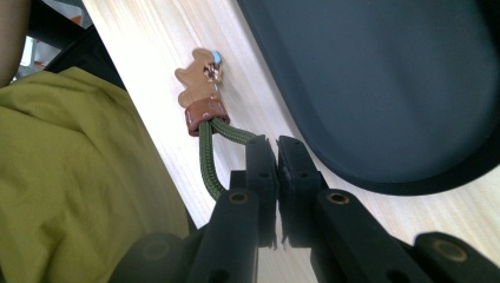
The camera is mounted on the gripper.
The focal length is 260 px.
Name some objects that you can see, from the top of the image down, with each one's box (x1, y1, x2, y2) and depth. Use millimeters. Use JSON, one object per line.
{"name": "dark gray tray", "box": [238, 0, 500, 195], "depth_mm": 196}
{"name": "brown bear keychain", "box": [175, 48, 255, 200], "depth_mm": 161}

